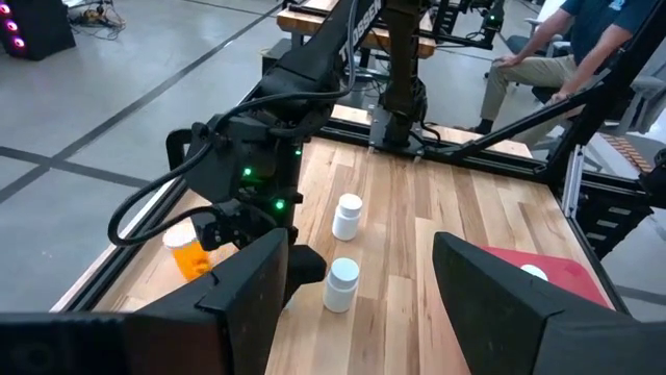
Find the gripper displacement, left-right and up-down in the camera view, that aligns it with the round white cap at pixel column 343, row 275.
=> left 0 millimeters, down 184 millimeters
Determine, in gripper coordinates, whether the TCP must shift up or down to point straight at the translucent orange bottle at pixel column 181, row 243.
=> down
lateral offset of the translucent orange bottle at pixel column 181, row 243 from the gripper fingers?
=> left 198 millimeters
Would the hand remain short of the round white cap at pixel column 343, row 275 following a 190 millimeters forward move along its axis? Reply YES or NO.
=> YES
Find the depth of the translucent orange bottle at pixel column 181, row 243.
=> around 408 millimeters
